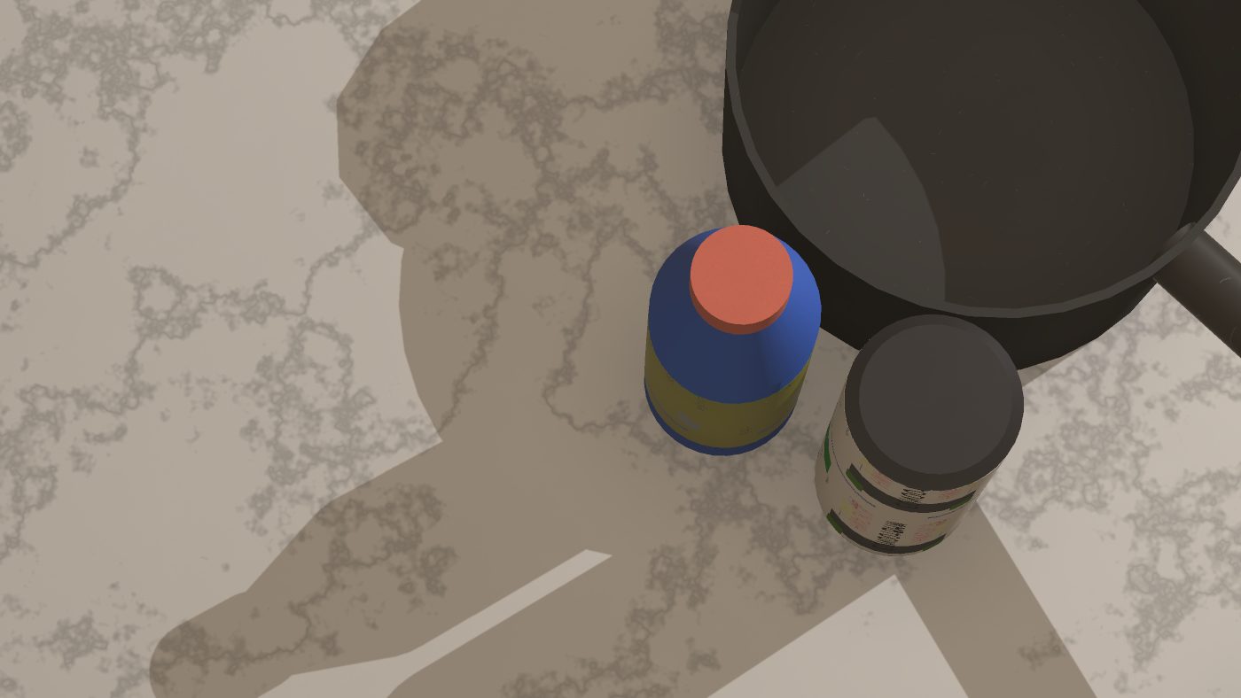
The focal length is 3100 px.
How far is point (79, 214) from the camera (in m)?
1.06
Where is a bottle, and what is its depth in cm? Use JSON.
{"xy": [729, 339], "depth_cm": 92.0}
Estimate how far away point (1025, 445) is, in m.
1.04
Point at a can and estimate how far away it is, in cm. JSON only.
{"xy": [917, 433], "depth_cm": 90.5}
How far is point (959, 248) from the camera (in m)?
1.05
